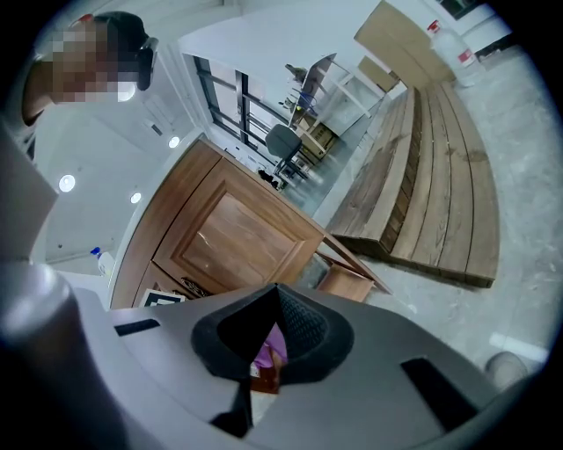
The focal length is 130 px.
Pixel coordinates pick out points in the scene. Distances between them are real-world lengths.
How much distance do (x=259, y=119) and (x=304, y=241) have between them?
14.218 feet

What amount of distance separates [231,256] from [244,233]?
55mm

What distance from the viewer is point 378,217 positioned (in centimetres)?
40.9

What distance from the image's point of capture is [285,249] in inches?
10.95

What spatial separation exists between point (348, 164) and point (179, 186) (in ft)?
2.87

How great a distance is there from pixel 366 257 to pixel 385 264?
113 millimetres

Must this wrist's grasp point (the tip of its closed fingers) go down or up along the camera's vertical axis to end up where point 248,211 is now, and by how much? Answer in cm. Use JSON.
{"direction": "up", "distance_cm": 7.2}

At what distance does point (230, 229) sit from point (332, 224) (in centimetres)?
54.6

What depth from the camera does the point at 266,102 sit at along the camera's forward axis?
2623 mm

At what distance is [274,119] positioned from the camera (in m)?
3.03

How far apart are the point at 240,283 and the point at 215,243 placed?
0.329 feet

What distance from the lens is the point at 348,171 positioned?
0.74 meters

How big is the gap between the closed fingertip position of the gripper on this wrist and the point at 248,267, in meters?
0.17

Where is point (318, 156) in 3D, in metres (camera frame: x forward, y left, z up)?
(1.897, -0.622, 0.990)

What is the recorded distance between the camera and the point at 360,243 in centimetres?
48.3

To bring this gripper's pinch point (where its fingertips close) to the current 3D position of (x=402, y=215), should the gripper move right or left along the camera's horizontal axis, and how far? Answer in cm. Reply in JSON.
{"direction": "right", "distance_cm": 47.5}

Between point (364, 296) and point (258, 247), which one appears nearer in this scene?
point (258, 247)

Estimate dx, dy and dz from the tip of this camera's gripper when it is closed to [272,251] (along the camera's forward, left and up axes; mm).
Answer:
(167, 7, -12)

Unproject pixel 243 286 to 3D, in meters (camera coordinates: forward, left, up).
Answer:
(0.260, 0.075, -0.139)

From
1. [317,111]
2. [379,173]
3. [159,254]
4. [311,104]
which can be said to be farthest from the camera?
[317,111]

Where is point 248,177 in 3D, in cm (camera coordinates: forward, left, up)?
(25.7, 6.1, 8.6)

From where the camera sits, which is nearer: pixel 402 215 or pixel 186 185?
pixel 186 185

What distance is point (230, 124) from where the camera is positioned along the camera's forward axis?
430.3cm

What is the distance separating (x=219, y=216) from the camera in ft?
0.83

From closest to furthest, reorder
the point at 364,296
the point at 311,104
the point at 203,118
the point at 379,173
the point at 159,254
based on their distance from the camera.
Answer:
the point at 159,254 < the point at 364,296 < the point at 379,173 < the point at 311,104 < the point at 203,118

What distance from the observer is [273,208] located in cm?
26.6

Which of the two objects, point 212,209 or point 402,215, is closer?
point 212,209
